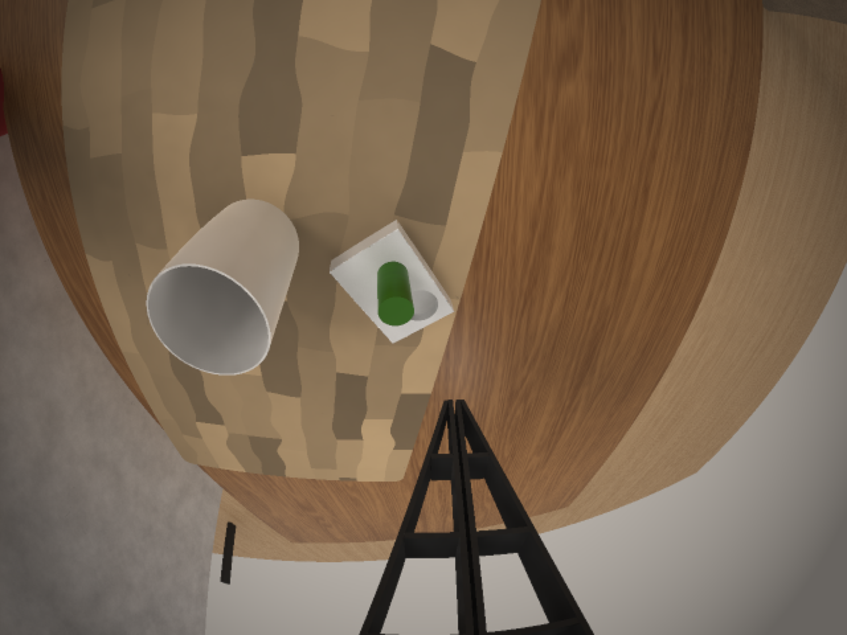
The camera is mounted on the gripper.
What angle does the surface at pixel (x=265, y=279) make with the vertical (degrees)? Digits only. 0
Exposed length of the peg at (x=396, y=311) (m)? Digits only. 0.04
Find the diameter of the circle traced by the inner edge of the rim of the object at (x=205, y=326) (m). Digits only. 0.07
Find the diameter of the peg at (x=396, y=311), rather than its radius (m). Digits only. 0.02
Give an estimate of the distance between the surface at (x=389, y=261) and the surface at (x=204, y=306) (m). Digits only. 0.14
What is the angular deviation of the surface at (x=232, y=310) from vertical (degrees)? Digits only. 1
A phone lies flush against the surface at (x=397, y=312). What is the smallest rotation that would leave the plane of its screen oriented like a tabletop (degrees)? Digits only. 0
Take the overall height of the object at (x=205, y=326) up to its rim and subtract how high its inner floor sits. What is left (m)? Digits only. 0.09
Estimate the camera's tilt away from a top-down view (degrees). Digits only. 39
